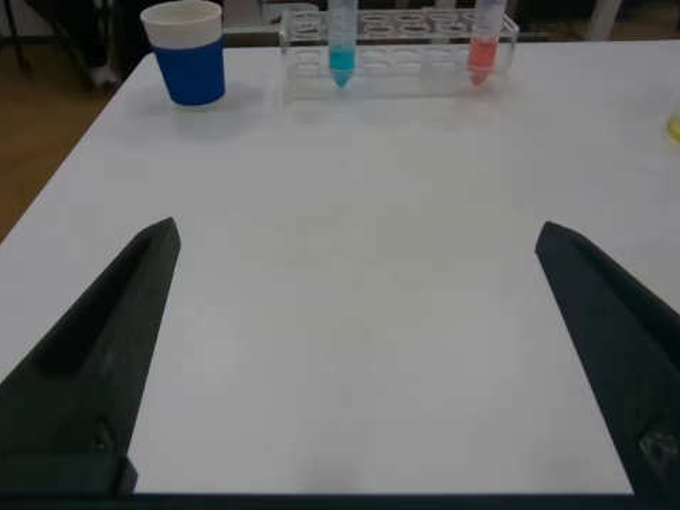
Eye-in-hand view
Operator: What's the distance from my viewpoint to the point at x=509, y=104 in centimeters?
Robot: About 49.3 centimeters
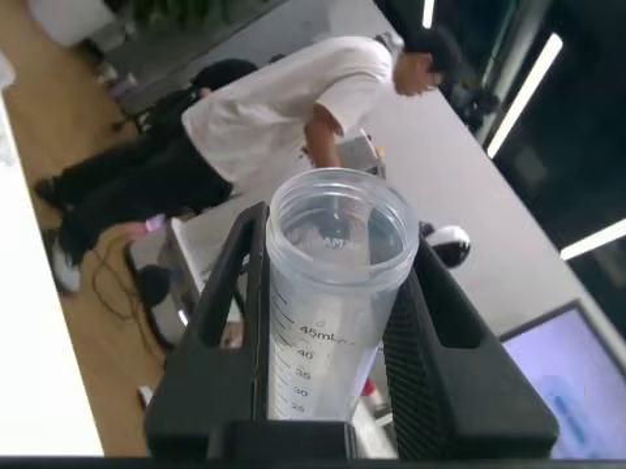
Operator: What's the distance from my viewpoint to the point at x=224, y=163 in centimeters?
Robot: About 142.9 centimeters
